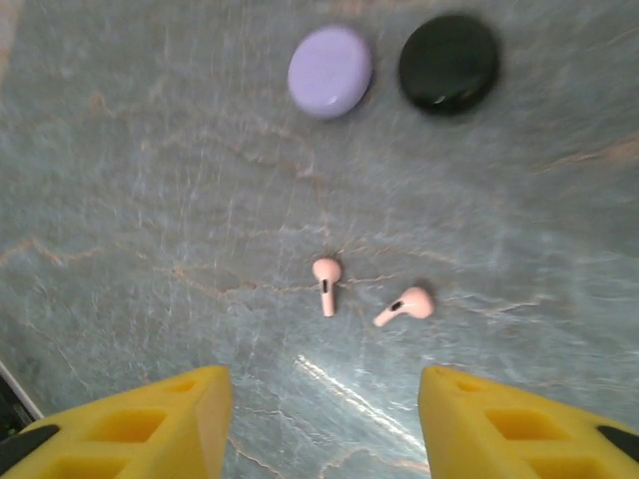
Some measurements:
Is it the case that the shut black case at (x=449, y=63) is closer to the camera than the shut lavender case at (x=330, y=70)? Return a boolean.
true
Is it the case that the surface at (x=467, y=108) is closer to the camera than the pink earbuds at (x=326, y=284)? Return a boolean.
true
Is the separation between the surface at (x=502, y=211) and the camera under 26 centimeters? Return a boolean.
true
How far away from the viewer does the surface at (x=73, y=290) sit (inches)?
~13.4 inches
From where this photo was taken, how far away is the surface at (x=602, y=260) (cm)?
~16.9 centimeters
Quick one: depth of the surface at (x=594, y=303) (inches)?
~6.7 inches
